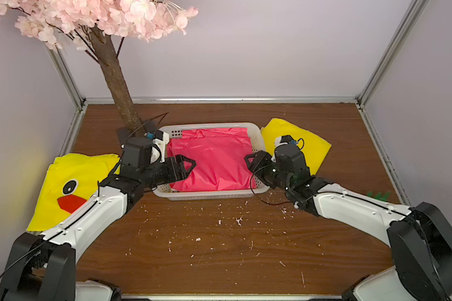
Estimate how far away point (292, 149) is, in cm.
69.9
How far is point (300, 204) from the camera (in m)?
0.657
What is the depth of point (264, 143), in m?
0.958
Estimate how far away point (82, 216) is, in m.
0.521
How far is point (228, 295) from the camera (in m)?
0.787
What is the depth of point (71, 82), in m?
1.173
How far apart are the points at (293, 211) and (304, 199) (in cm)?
29.4
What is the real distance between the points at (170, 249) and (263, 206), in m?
0.313
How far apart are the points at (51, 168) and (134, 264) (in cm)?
45.0
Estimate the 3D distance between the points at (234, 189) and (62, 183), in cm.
55.9
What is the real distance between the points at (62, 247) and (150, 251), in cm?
45.9
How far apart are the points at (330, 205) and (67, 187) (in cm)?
79.0
